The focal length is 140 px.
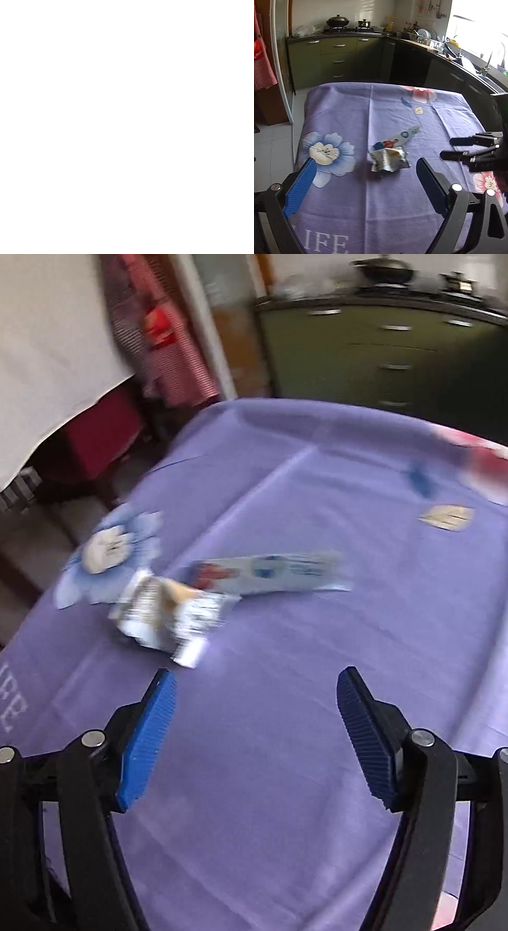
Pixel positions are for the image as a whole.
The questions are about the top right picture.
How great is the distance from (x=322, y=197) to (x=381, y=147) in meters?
0.164

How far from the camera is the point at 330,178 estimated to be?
9.21 inches

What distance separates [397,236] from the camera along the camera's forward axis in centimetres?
17.6

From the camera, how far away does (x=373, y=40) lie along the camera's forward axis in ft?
5.088

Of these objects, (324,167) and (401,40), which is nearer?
(324,167)

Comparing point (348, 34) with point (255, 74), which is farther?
point (348, 34)

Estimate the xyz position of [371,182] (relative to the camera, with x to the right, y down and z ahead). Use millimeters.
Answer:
(-17, 107, 245)

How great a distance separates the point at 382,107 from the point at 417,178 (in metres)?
0.245

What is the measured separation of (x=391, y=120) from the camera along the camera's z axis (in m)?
0.385

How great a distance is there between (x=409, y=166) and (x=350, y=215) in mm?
148

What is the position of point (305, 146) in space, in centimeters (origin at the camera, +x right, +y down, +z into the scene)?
(-16.8, 4.5, 27.0)

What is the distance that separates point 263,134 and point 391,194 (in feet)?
4.786

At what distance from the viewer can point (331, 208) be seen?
193 mm

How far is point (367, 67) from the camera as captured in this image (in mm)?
1799

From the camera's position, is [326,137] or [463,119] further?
[463,119]

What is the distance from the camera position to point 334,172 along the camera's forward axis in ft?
0.802

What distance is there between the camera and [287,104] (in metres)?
1.060
